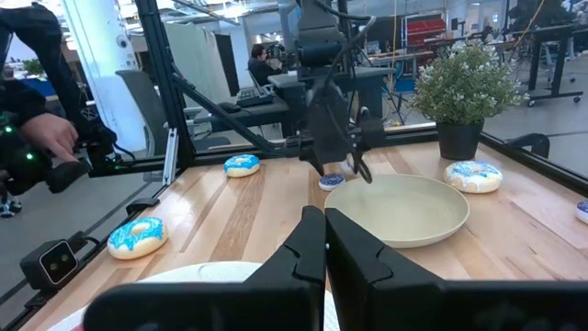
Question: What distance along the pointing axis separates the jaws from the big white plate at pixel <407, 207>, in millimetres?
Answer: 308 millimetres

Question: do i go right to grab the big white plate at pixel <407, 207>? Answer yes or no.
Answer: yes

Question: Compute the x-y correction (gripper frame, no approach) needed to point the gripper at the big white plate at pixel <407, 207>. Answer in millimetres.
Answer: right: 161 millimetres, down: 159 millimetres

